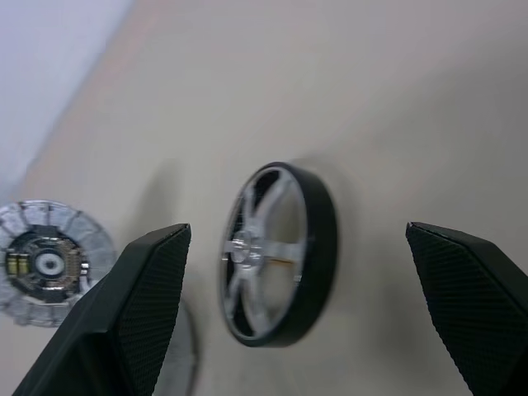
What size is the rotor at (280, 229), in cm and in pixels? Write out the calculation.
True size ≈ 7.9 cm
Edges: (274, 346), (284, 162)
Size in pixels = √((284 − 274)² + (346 − 162)²) = 184 px
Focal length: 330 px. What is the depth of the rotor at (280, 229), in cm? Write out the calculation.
Distance = focal length × true size / size in pixels = 330 × 7.9 / 184 = 14.2 cm
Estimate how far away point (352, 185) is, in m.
0.150
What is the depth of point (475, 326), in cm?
7.0
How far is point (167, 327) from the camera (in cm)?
8.0
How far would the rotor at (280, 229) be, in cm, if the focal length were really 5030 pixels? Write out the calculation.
Distance = focal length × true size / size in pixels = 5030 × 7.9 / 184 = 216.0 cm
